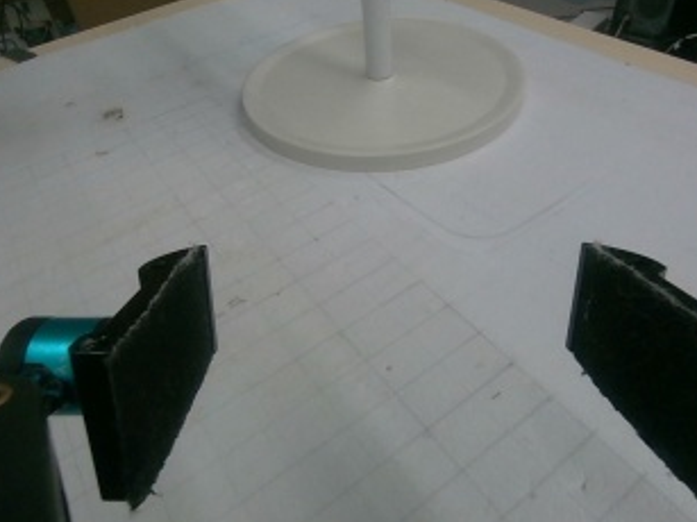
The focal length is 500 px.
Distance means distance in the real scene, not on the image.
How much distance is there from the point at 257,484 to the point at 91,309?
0.131 m

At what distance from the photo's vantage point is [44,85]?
17.38 inches

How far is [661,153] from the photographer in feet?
0.964

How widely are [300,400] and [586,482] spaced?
0.358 feet

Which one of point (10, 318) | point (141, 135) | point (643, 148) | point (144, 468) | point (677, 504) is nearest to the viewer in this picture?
point (144, 468)

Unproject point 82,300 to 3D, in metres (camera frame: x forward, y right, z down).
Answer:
(0.253, -0.138, 0.021)

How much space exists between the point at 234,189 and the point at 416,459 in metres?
0.195

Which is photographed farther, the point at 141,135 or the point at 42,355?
the point at 141,135

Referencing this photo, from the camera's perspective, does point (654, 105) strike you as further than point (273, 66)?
No

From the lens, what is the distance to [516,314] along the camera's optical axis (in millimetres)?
224

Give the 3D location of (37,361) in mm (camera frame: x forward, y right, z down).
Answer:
(70, -45, 15)

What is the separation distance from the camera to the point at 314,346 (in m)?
0.222

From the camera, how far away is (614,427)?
7.31 inches

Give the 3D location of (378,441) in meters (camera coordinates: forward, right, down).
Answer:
(0.190, 0.011, 0.069)

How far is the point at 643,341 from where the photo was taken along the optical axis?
0.080 m

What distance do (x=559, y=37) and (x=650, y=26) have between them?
127.0 cm

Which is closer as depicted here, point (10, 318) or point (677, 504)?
point (677, 504)

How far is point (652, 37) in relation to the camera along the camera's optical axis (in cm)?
139.2

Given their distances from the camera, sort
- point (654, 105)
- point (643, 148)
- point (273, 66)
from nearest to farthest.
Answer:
point (643, 148) → point (654, 105) → point (273, 66)

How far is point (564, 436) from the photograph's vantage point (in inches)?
7.28

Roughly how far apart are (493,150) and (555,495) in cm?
20.5

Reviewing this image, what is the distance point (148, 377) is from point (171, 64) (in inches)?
17.40

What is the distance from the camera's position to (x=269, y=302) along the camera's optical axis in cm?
24.1
